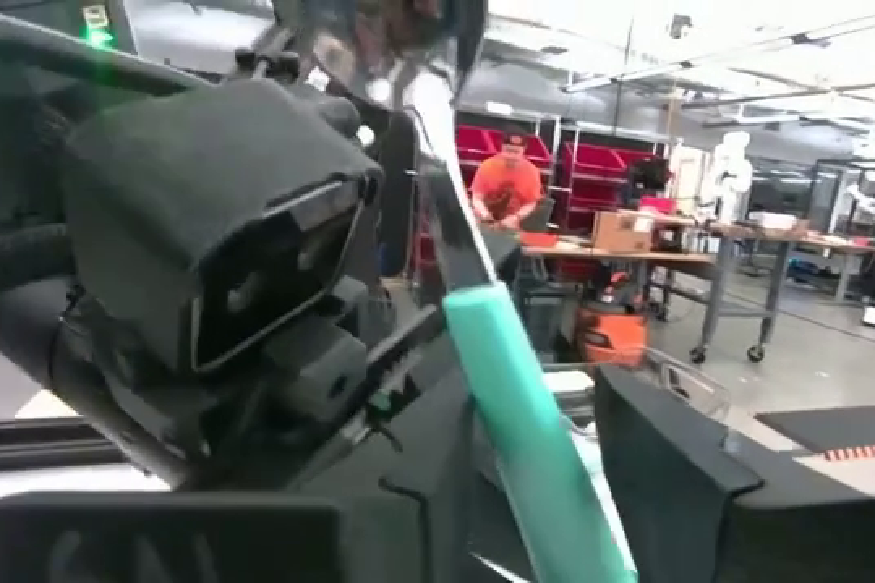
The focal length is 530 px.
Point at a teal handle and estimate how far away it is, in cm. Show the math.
Location: (563, 520)
Edge pixels: (498, 455), (562, 427)
Size in pixels = √((562 − 498)² + (455 − 427)²) = 70 px
Actual size ≈ 1.3 cm
Depth = focal length × actual size ÷ size in pixels = 530 × 1.3 ÷ 70 = 9.8 cm
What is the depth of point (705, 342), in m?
3.585
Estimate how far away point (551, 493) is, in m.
0.095
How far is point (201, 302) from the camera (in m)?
0.103
